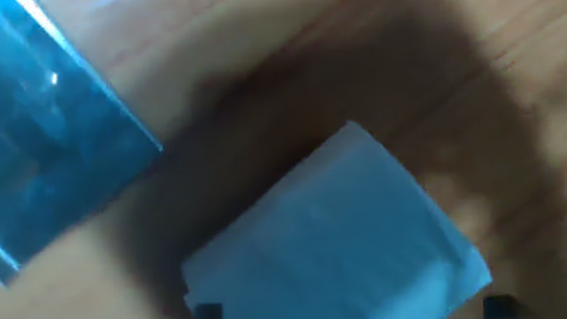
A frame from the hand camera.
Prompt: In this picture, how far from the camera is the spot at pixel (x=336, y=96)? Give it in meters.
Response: 0.40

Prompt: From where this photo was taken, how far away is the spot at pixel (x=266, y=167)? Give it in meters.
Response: 0.40

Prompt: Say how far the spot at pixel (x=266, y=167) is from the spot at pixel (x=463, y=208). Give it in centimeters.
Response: 11

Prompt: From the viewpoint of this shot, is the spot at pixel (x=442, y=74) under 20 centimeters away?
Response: No.

